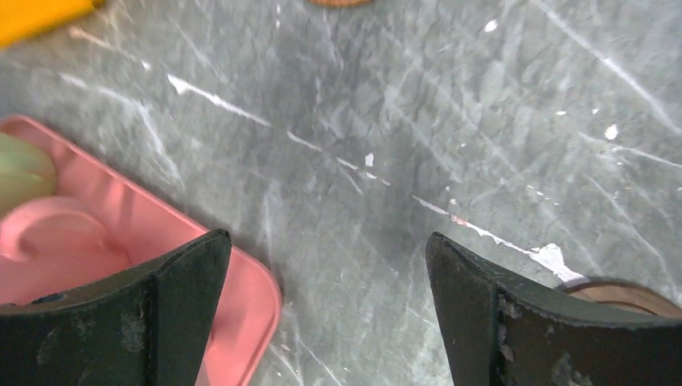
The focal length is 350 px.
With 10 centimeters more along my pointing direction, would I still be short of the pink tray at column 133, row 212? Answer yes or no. no
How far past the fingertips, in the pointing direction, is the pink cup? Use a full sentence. In the pointing direction, the distance still to close between the jaws and the pink cup is 2.9 centimeters.
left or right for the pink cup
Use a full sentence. Relative to the end effector, the pink cup falls on the left.
